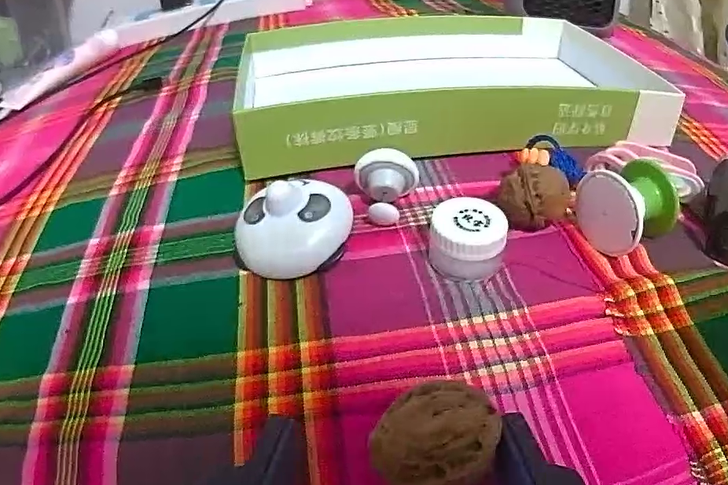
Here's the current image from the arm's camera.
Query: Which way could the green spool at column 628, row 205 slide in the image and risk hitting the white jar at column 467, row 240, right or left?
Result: left
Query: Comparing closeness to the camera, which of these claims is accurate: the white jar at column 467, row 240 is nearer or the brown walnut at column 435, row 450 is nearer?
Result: the brown walnut is nearer
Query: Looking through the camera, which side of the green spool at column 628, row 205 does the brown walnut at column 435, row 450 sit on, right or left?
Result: left
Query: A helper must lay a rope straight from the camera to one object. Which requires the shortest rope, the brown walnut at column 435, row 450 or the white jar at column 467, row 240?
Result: the brown walnut
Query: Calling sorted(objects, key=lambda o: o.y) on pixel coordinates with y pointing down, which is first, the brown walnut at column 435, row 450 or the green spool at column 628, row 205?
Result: the green spool
